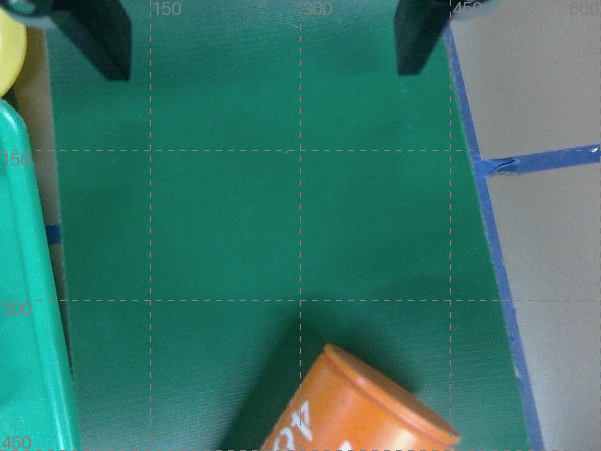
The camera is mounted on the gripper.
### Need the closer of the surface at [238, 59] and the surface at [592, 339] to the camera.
surface at [238, 59]

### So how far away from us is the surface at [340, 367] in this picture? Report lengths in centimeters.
12

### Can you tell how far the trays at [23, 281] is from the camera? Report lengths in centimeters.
21

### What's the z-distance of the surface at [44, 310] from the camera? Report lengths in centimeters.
19

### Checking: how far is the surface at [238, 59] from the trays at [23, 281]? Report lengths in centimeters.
15

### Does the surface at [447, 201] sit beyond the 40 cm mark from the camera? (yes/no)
no

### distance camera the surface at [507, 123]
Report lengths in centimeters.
23

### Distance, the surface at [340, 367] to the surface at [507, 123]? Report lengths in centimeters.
18

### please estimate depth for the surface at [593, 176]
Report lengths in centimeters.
23

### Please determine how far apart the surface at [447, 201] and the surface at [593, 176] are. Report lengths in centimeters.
13

